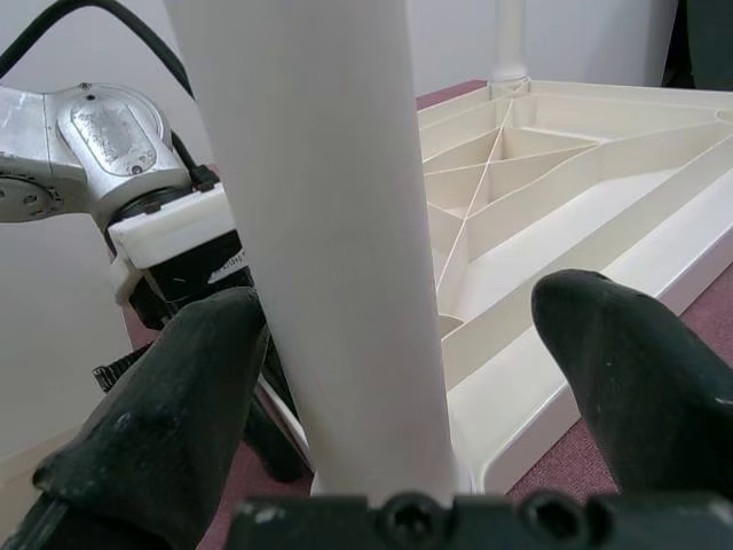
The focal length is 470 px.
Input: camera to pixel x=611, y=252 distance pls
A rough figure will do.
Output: Approximately 23 cm.
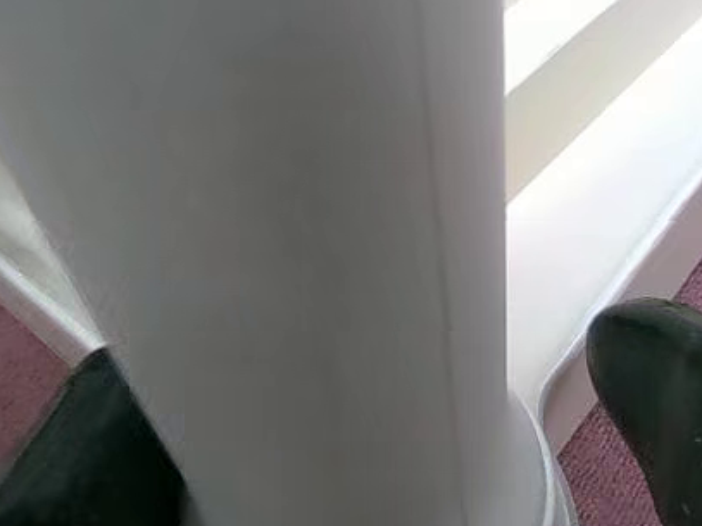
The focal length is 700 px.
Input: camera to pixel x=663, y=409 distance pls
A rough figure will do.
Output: Approximately 8 cm.
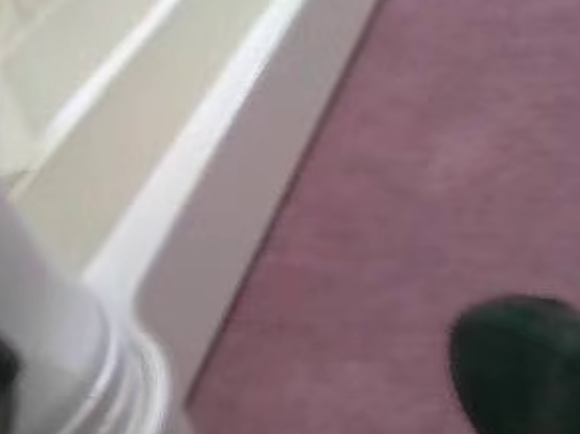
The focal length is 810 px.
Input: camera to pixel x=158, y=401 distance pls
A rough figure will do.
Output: Approximately 13 cm.
